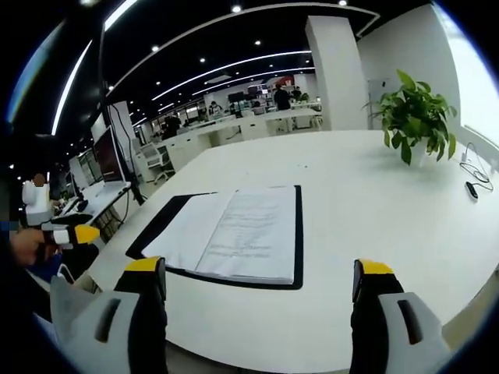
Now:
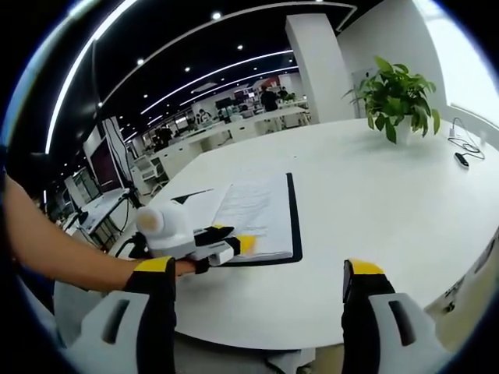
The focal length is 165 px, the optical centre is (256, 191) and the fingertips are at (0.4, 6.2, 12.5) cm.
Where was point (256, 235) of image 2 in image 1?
[258, 255]
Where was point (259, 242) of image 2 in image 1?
[260, 263]
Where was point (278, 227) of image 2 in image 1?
[281, 249]
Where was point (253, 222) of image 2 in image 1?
[256, 240]
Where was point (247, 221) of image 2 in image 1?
[250, 237]
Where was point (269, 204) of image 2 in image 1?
[274, 220]
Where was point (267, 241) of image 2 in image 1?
[268, 263]
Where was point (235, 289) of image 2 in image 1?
[233, 309]
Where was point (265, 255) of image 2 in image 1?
[265, 279]
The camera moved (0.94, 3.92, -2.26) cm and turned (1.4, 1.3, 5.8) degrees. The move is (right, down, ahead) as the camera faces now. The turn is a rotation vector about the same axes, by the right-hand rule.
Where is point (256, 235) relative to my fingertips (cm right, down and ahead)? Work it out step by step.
Match in image 1: (258, 255)
Lens distortion: too large to triangulate
Depth by eye: about 30.2 cm
Right of the camera: about 0.1 cm
Down from the camera: about 8.3 cm
From the fingertips = (right, down, depth) - fingertips = (0.1, 8.3, 30.2) - (0.4, 6.2, 12.5) = (-0.3, 2.1, 17.7) cm
If I closed now, would that point be between the fingertips? no
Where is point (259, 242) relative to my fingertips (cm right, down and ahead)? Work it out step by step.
Match in image 1: (260, 263)
Lens distortion: too large to triangulate
Depth by eye: about 28.5 cm
Right of the camera: about 0.5 cm
Down from the camera: about 9.2 cm
From the fingertips = (right, down, depth) - fingertips = (0.5, 9.2, 28.5) - (0.4, 6.2, 12.5) = (0.1, 3.0, 16.0) cm
If I closed now, would that point be between the fingertips? no
